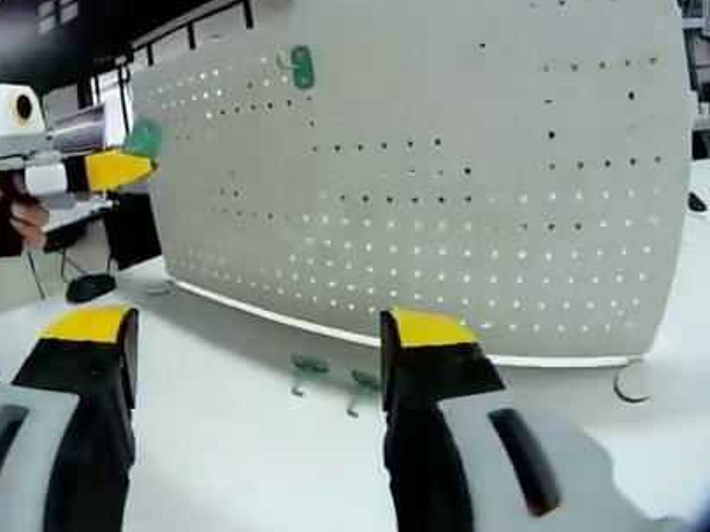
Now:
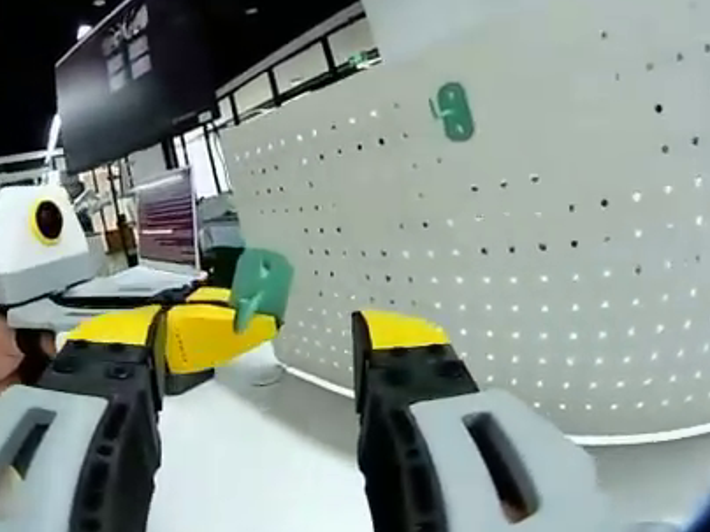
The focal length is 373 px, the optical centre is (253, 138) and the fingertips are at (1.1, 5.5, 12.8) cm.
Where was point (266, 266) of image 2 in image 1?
[148, 130]
